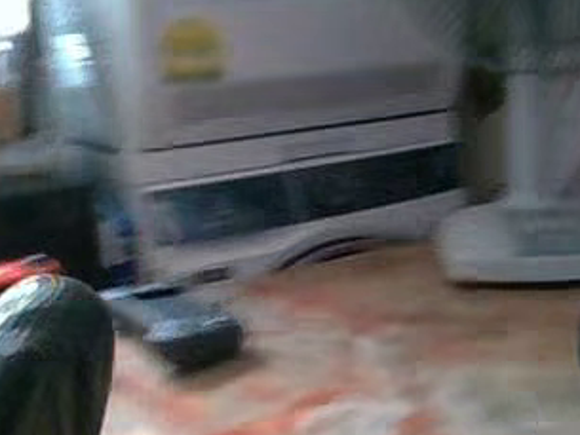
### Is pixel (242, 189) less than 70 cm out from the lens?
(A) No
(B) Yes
A

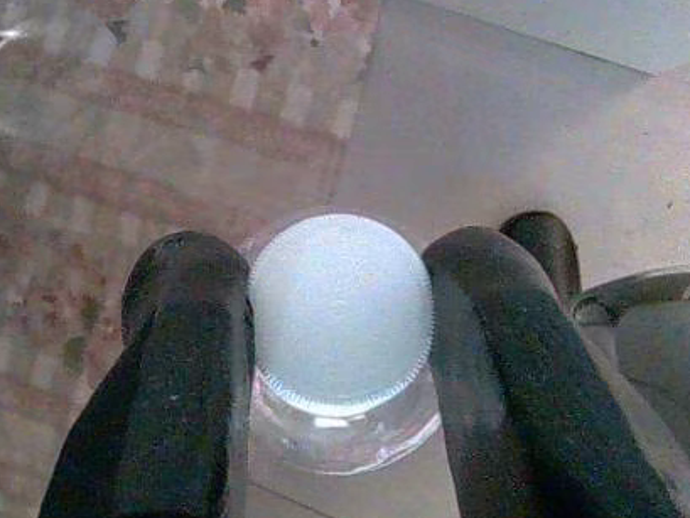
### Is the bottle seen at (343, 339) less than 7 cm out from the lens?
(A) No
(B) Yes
A

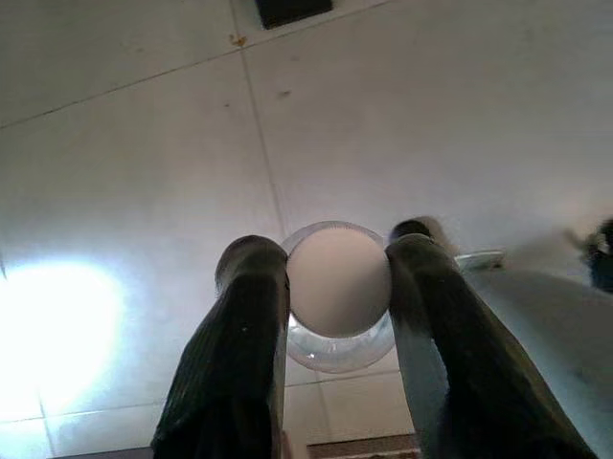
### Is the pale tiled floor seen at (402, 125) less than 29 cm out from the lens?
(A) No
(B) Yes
A

